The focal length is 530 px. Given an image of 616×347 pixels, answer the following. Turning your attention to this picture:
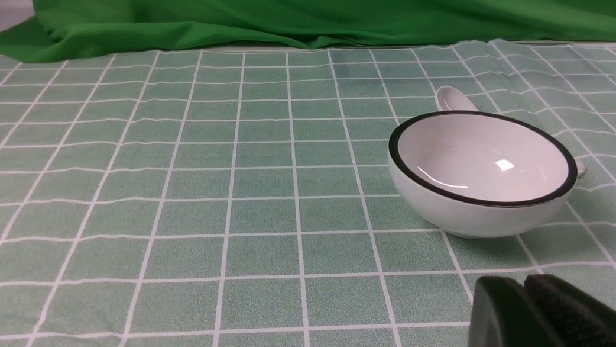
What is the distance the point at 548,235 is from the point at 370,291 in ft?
0.432

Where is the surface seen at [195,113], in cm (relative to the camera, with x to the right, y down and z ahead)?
(-10.1, -5.4, 48.3)

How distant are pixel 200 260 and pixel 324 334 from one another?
93 millimetres

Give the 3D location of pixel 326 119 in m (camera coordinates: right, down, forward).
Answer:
(0.017, -0.048, 0.479)

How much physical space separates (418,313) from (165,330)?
13.7cm

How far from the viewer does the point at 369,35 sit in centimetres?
61.9

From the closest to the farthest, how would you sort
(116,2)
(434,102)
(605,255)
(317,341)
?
(317,341), (605,255), (434,102), (116,2)

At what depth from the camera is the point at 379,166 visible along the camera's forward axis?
417 millimetres

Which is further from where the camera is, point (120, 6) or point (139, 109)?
point (120, 6)

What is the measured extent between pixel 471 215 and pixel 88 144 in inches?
12.10

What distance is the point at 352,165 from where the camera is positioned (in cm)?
41.8

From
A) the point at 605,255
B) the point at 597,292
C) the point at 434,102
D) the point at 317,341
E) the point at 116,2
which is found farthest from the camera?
the point at 116,2

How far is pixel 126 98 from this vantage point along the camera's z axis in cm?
50.7

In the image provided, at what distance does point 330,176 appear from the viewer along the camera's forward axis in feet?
1.330

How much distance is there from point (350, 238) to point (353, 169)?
80 mm

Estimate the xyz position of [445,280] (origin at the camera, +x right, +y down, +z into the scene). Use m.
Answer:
(0.081, 0.064, 0.316)

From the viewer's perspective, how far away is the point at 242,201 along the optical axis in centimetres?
37.8

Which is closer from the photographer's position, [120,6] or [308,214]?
[308,214]

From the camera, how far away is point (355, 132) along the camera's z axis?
462 millimetres

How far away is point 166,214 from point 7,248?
0.318 feet

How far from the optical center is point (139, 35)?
23.08 inches

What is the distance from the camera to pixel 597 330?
0.091 meters
